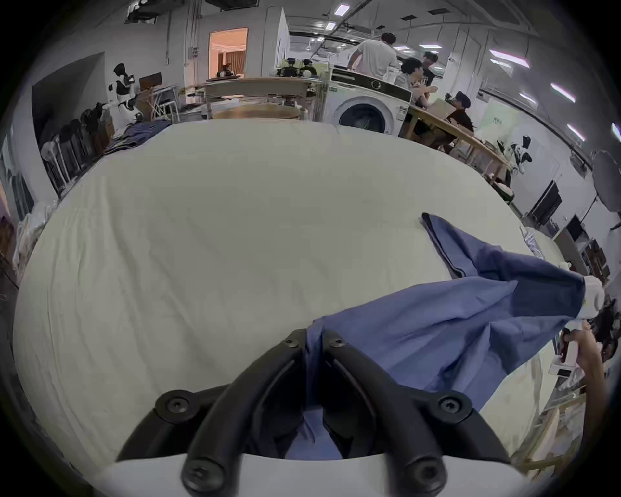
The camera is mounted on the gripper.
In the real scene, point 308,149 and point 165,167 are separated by 35.5 cm, point to point.
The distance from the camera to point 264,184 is 29.9 cm.
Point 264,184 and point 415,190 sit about 34.0 cm from each other.
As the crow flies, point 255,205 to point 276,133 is 36.9 cm.
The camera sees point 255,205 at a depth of 26.3 cm.
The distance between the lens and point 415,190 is 38.1 cm.
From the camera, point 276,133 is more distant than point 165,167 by 18.0 cm.
